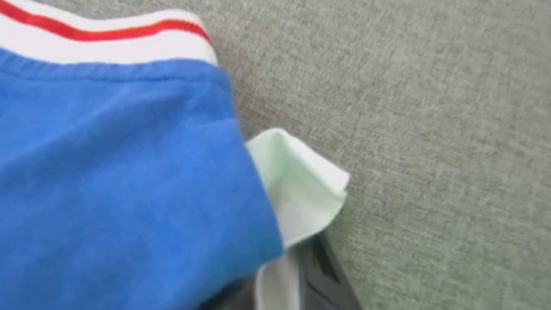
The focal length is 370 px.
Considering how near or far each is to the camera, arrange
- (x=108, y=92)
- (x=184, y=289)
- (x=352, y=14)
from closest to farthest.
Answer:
(x=184, y=289)
(x=108, y=92)
(x=352, y=14)

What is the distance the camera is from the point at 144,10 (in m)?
0.116

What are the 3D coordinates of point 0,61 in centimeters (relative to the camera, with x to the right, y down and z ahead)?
(-7.5, -2.5, 10.0)

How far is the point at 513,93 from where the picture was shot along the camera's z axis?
112mm

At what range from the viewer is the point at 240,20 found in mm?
116

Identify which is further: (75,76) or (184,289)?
(75,76)

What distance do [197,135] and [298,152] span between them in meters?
0.025

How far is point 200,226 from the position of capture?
0.064 metres

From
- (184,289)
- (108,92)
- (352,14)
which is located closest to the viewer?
(184,289)

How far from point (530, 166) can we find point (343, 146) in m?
0.055

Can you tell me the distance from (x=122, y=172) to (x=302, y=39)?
6.9cm

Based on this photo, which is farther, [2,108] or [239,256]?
[2,108]

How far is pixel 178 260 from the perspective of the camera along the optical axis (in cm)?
6.2

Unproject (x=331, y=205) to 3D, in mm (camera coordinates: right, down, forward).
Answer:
(13, 12, 88)

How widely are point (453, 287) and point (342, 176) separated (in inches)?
1.60

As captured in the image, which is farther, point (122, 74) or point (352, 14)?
point (352, 14)

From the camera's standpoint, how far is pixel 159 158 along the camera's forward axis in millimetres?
73

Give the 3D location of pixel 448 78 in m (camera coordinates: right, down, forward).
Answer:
(0.052, -0.023, 0.113)

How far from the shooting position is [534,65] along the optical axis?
0.381 ft

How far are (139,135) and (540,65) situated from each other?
4.78 inches

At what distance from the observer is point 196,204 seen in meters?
0.066

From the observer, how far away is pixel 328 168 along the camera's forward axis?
3.50 inches
